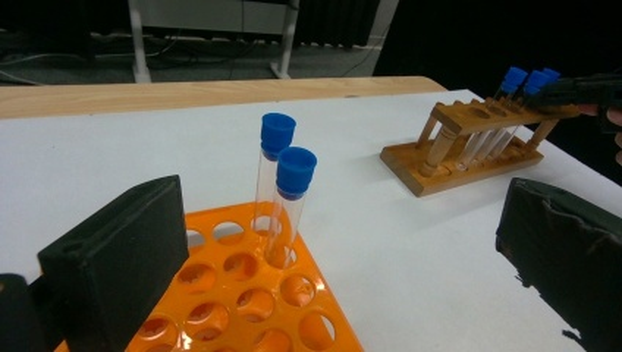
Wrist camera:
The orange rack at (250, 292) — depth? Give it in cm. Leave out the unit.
16.7
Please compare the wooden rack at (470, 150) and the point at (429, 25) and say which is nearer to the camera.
wooden rack at (470, 150)
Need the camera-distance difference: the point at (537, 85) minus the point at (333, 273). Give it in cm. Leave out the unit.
7.7
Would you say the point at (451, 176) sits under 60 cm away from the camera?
yep
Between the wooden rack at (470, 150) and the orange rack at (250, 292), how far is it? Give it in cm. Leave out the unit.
28.5
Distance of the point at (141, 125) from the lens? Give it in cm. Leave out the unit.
31.1
